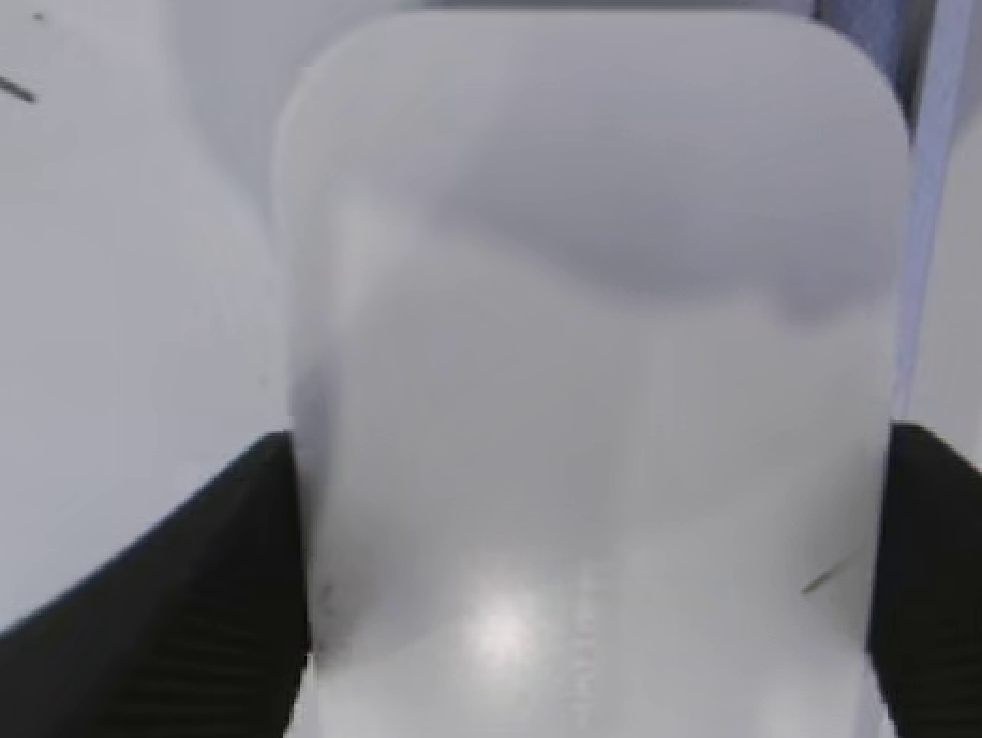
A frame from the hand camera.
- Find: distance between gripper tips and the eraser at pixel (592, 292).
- Around 31 millimeters.
